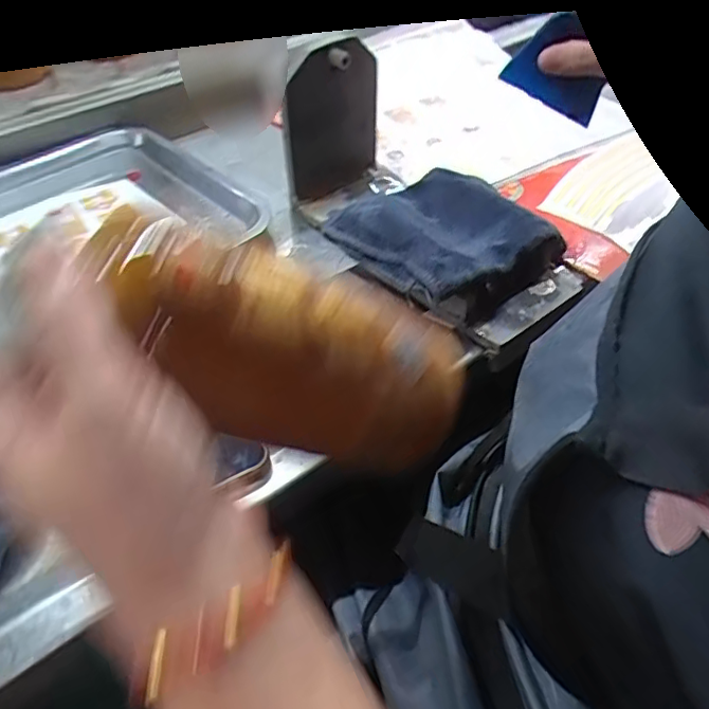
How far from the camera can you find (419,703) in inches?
13.12

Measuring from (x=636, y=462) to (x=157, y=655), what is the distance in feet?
0.472

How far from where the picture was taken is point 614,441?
18.1cm

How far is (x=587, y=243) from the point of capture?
56.9 centimetres

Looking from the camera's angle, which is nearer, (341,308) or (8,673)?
(341,308)

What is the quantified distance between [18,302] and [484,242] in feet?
1.187

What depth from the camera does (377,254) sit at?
0.461 metres

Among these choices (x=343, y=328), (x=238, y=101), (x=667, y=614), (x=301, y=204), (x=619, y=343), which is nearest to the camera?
(x=667, y=614)

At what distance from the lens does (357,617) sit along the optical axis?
0.406 m

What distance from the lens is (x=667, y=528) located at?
0.160m

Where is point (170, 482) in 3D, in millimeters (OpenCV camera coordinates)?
(-52, 36, 171)

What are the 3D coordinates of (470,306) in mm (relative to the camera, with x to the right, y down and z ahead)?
(84, -35, 440)

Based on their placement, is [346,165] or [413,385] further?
[346,165]

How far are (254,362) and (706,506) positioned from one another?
0.143 m

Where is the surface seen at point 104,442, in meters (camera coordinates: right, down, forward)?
(-0.067, 0.024, 0.163)

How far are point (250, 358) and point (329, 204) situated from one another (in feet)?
1.258

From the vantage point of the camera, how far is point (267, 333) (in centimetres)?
21.4

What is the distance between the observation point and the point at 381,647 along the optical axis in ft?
1.212

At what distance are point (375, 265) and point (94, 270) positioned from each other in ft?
0.909

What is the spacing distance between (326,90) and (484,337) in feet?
0.829

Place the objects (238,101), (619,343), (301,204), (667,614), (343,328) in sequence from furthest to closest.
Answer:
1. (238,101)
2. (301,204)
3. (343,328)
4. (619,343)
5. (667,614)

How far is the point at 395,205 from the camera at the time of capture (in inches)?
19.53
